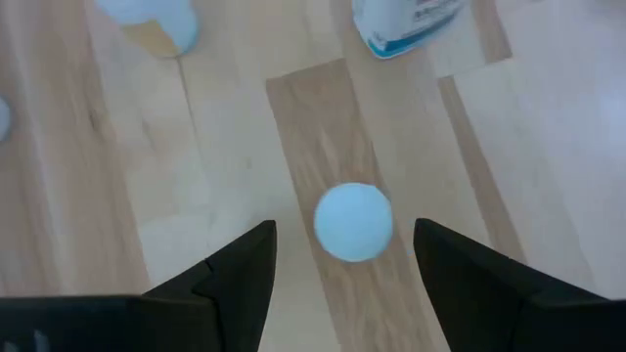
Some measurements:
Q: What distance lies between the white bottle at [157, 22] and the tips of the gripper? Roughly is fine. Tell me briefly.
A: About 129 mm from the white bottle at [157, 22].
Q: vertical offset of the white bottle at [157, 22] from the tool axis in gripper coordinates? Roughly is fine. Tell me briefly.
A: Move 74 mm up.
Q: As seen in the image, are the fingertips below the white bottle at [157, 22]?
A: Yes.
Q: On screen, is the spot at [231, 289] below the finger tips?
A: Yes.
